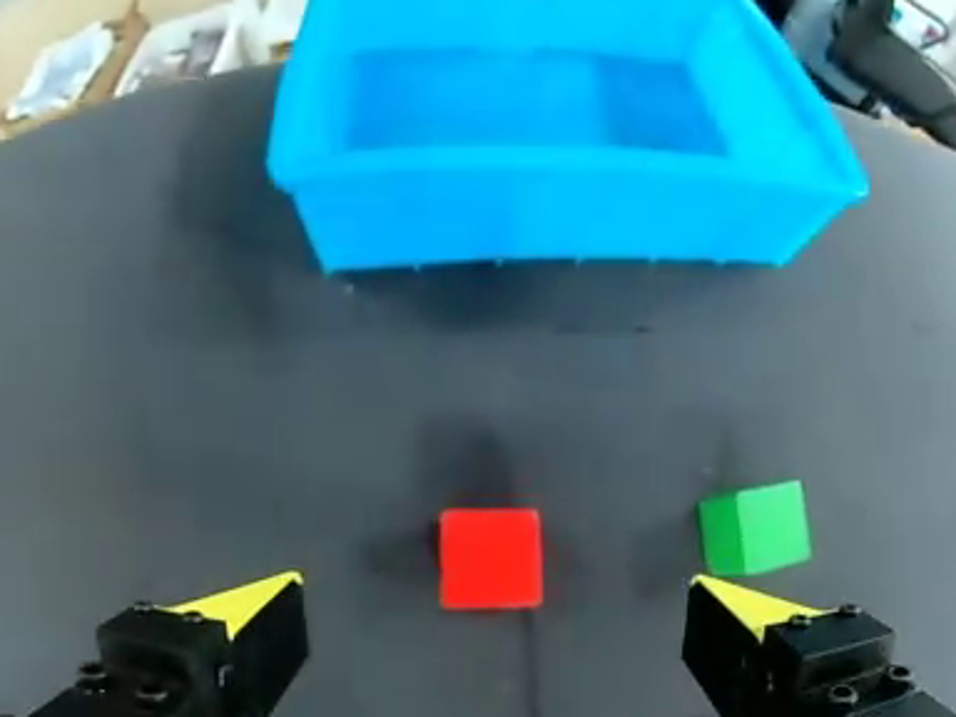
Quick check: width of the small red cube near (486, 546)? 3.0 cm
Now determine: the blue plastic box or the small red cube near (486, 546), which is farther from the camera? the blue plastic box
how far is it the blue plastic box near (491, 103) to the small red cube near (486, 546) 21.7 cm
